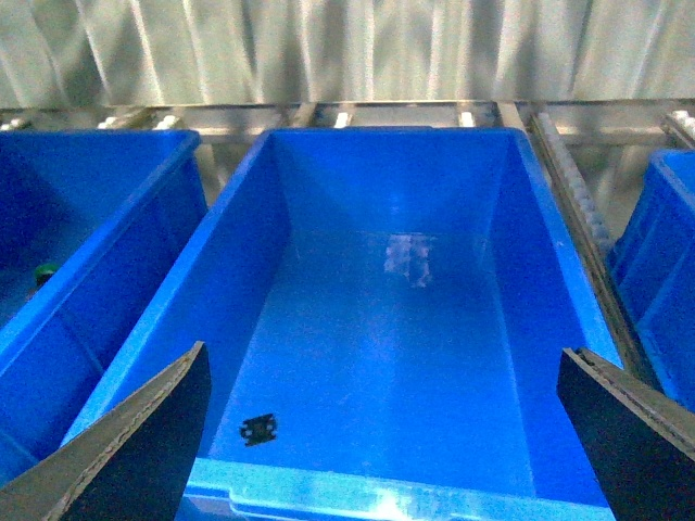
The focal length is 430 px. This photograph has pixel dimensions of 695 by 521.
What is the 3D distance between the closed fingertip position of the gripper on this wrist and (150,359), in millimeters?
279

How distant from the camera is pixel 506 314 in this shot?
540mm

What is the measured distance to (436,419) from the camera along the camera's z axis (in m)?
0.44

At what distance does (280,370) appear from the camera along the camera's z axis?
499mm

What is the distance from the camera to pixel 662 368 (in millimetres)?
456

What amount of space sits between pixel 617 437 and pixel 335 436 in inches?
14.93

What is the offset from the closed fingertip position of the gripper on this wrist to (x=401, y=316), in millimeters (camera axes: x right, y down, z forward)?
(61, 43, 460)

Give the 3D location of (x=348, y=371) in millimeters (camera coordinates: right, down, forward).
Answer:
(0, 121, 494)

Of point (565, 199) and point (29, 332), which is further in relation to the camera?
point (565, 199)

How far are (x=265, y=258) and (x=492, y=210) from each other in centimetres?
34.6

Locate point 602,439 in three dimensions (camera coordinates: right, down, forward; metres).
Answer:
(0.051, 0.035, 0.086)

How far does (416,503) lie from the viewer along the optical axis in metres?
0.22

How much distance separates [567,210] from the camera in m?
0.64

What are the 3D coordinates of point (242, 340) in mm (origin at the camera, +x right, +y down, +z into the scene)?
(-125, 88, 514)

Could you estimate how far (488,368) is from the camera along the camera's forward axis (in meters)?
0.49

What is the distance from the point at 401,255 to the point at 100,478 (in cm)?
60.9

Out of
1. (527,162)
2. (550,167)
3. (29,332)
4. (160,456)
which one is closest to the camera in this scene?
(160,456)

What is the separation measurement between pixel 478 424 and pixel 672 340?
0.23 metres

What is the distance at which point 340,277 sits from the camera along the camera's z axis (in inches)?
24.69

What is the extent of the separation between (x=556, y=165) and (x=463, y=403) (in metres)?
0.49

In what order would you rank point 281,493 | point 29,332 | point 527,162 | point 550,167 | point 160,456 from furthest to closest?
1. point 550,167
2. point 527,162
3. point 29,332
4. point 281,493
5. point 160,456

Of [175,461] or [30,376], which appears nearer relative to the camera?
[175,461]

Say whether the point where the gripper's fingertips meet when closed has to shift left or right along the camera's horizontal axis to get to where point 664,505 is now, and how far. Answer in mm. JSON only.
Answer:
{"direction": "right", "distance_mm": 46}

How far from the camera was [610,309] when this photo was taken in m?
0.50

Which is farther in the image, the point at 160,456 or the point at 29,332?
the point at 29,332

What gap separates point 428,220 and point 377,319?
0.21 meters

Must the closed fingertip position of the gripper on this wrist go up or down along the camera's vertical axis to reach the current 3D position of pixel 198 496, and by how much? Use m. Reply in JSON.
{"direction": "down", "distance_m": 0.102}
